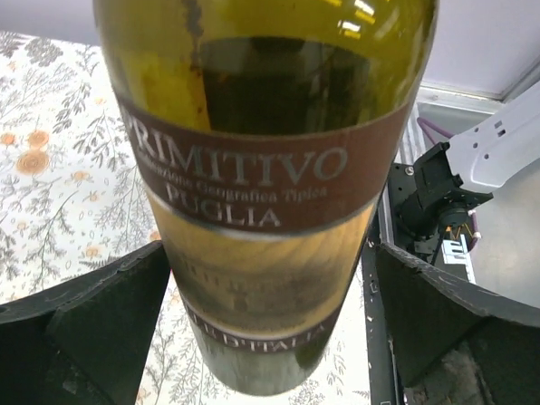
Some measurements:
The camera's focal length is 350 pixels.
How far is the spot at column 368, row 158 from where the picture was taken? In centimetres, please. The distance from the camera to the spot at column 368, row 158 is 6.8 centimetres.
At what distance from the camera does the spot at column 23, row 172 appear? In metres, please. The spot at column 23, row 172 has a depth from the camera of 0.482 metres.
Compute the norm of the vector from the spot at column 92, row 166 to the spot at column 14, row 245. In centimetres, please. In the real scene, the spot at column 92, row 166 and the spot at column 14, row 245 are separated by 14.0 centimetres, point to point.
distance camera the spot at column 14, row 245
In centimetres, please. Looking through the camera, the spot at column 14, row 245 is about 43.6 centimetres away.
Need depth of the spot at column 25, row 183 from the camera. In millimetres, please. Measured from the camera, the spot at column 25, row 183 is 476 millimetres away.
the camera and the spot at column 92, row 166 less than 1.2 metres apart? yes
